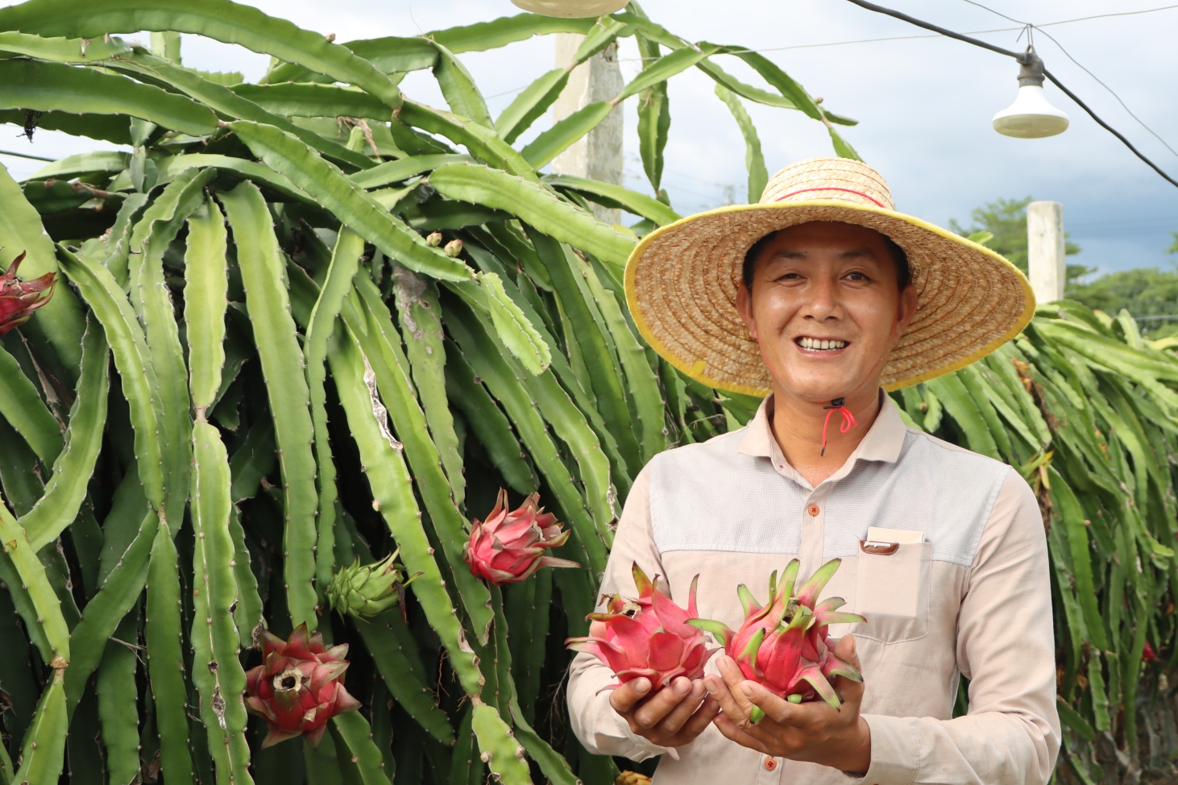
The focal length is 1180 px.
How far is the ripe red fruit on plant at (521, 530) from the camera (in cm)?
139.1
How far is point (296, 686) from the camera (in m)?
1.25
